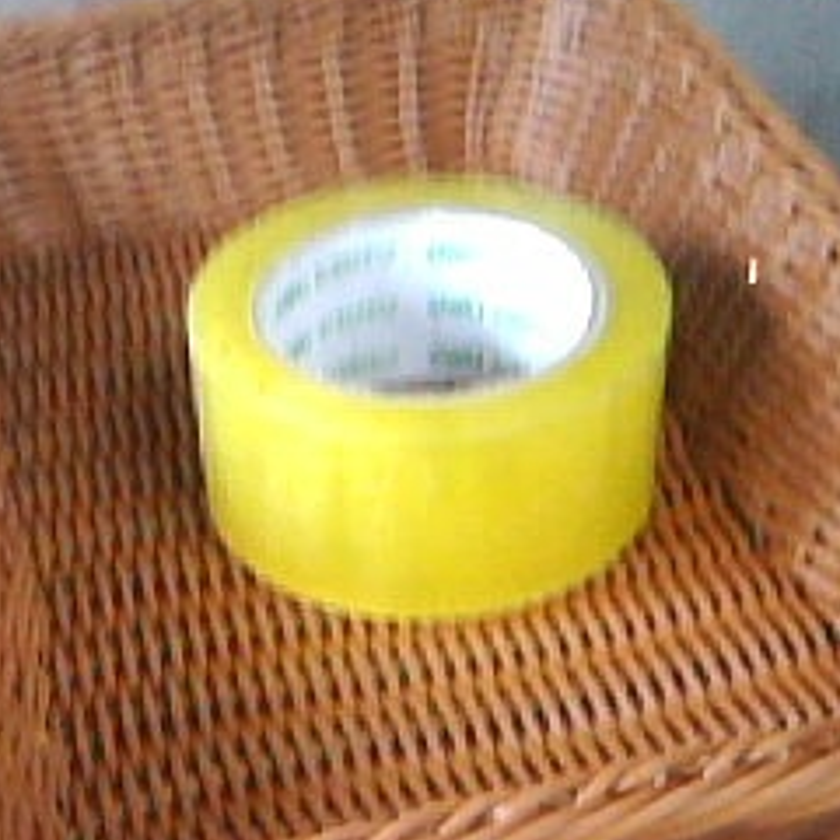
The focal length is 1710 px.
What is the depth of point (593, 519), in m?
0.380
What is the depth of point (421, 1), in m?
0.514
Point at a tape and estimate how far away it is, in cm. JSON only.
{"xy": [425, 355], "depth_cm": 44.4}
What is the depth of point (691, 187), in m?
0.452
